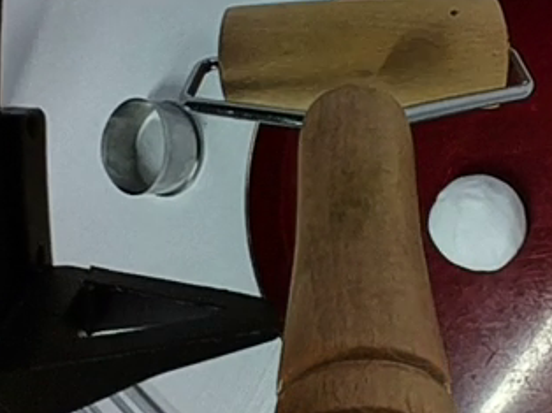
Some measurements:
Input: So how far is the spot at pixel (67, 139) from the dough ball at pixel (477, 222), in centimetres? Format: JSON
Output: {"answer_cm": 36.2}
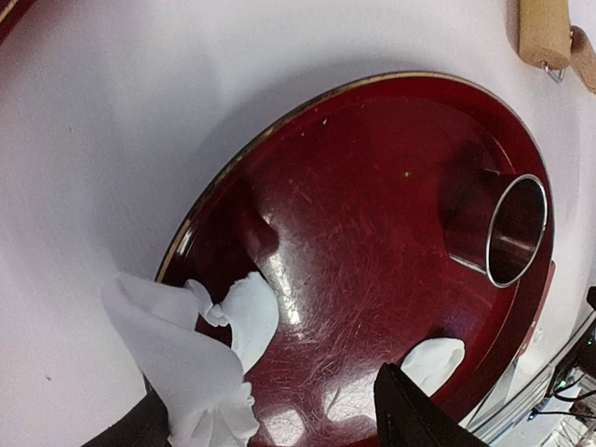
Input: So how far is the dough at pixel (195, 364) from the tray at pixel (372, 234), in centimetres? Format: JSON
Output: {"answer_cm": 11.8}
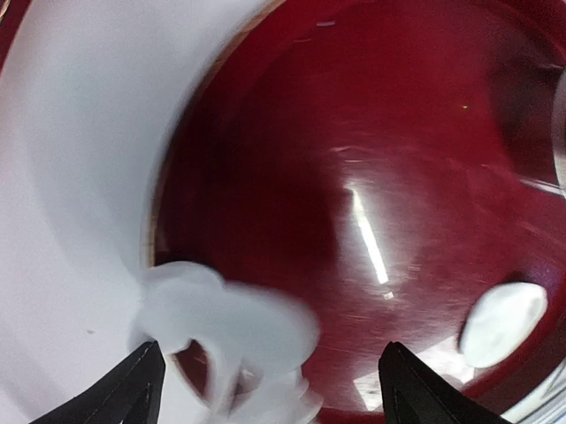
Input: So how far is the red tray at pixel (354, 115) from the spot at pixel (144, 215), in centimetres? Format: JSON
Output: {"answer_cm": 10.0}
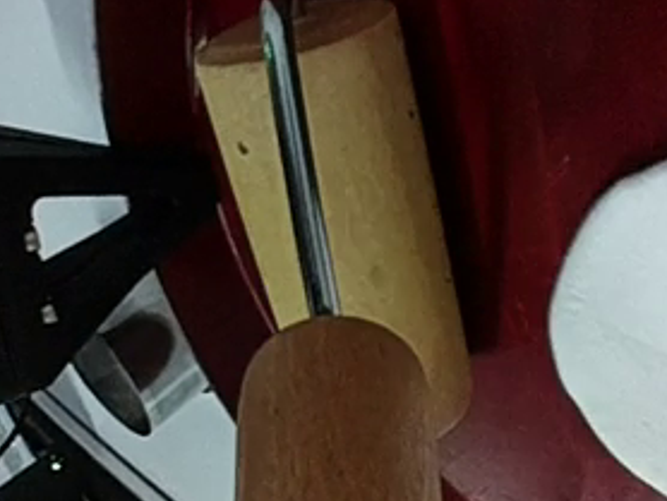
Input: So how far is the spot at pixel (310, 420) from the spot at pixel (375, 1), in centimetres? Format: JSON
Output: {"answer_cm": 7.9}
